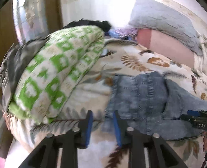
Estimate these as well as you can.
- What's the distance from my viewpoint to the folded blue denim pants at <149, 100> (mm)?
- 168 millimeters.
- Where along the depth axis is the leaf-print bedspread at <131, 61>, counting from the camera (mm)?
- 403 millimeters.
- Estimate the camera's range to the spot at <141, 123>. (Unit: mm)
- 147 millimeters.
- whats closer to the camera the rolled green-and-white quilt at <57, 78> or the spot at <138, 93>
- The rolled green-and-white quilt at <57, 78>.
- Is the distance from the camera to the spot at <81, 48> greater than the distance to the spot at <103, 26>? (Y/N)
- N.
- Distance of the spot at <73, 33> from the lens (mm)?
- 232 millimeters.
